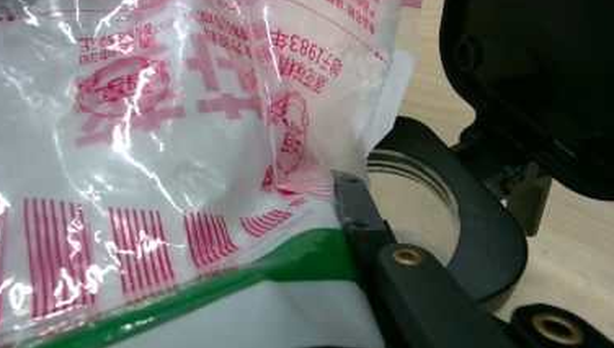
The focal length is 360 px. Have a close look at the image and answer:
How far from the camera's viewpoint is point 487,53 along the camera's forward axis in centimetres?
10.7

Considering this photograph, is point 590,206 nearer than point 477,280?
No

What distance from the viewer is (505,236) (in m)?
0.095

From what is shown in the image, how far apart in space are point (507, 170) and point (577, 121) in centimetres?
2.4

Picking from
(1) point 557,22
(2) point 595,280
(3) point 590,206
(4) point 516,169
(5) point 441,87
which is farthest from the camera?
(5) point 441,87

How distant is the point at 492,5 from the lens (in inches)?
3.90

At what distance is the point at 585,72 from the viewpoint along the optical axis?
0.263 ft

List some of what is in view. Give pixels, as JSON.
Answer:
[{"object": "plastic bag", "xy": [154, 146]}]

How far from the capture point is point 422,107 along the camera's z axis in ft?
0.811

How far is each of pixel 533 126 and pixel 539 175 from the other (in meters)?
0.018

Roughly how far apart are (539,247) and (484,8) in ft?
0.395

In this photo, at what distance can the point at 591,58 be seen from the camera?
0.255 feet

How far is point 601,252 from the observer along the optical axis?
16.0 cm

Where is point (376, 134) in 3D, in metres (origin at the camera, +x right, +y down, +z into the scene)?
(0.022, -0.012, 0.113)

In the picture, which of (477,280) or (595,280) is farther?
(595,280)

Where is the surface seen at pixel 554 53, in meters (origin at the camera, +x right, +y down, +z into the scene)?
(0.059, -0.029, 0.086)

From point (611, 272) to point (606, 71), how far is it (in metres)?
0.122

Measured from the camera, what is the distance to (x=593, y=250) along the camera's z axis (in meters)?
0.161
